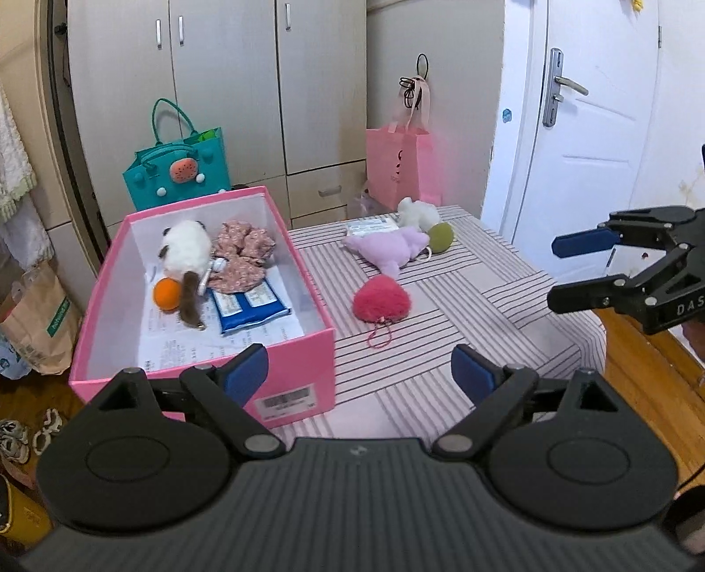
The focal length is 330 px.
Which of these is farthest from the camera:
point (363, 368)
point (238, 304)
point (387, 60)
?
point (387, 60)

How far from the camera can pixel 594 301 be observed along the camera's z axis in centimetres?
15.4

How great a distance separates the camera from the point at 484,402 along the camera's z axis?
0.247 feet

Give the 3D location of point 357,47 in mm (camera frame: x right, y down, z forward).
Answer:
(6, -837, 1021)

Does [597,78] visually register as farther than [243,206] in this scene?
Yes

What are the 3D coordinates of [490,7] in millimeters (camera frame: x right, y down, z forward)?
(314, -616, 528)

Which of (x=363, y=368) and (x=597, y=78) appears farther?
(x=597, y=78)

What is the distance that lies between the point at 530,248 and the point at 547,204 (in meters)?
0.16

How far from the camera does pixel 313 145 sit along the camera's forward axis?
1171 millimetres

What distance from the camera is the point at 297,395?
0.24m

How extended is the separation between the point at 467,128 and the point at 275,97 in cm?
65.3

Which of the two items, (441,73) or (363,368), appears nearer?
(363,368)

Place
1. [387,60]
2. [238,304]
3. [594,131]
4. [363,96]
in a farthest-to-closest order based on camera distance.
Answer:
[363,96] → [387,60] → [594,131] → [238,304]

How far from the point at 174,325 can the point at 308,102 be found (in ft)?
3.22

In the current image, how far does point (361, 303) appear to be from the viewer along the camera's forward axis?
36.8cm

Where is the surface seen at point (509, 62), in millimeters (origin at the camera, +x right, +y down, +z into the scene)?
(353, -479, 579)

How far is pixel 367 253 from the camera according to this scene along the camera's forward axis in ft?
1.51

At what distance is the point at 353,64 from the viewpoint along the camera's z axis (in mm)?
1056

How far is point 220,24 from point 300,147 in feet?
1.83

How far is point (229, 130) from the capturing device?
0.98 metres

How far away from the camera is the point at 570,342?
0.34 m

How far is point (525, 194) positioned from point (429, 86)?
0.42m

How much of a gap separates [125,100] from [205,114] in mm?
285
